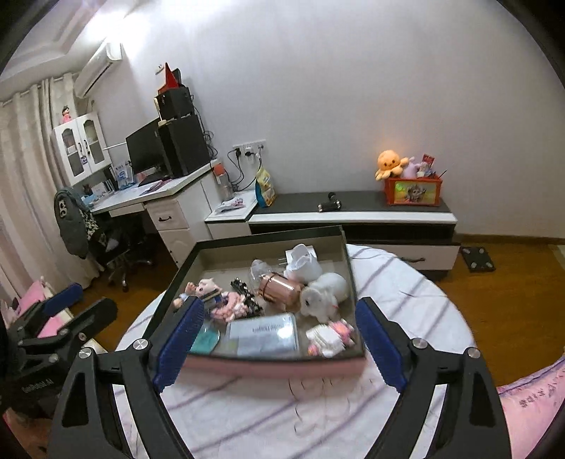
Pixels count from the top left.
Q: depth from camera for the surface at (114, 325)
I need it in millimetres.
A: 1258 mm, roughly.
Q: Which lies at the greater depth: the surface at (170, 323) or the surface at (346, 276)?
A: The surface at (346, 276) is deeper.
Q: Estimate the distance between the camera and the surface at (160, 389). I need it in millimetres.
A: The camera is 56 mm from the surface at (160, 389).
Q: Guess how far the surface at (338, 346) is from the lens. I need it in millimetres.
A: Roughly 218 mm.
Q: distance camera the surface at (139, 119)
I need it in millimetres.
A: The camera is 1419 mm from the surface at (139, 119).
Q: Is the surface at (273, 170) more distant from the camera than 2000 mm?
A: nope
